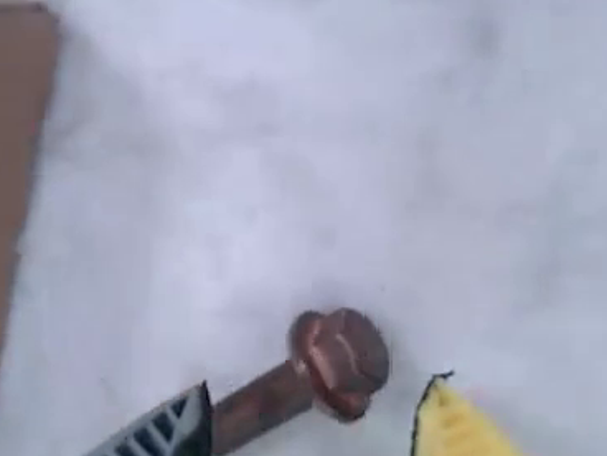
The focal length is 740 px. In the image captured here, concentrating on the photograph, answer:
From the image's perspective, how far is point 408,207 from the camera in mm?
147

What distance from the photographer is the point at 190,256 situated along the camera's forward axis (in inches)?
6.34

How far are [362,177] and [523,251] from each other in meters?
0.034

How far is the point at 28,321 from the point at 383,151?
0.310ft

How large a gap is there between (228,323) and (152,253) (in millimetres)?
23

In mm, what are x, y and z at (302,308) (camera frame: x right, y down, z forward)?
(0, 17, 158)

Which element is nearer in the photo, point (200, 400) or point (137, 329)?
point (200, 400)

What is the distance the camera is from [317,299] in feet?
0.515

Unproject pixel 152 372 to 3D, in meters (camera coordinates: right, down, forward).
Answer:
(-0.036, 0.034, 0.172)

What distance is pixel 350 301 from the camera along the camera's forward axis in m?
0.155

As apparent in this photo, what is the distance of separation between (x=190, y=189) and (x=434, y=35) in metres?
0.057

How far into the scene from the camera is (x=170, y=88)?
152 millimetres

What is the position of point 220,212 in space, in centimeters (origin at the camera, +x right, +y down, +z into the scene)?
(-1.8, -0.3, 15.7)

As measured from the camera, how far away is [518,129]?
0.139 m

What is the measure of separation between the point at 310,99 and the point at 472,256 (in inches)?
1.71

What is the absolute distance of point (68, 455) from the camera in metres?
0.186

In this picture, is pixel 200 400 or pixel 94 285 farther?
pixel 94 285

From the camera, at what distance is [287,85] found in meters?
0.146

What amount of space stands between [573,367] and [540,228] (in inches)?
1.14

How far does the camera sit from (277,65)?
145mm
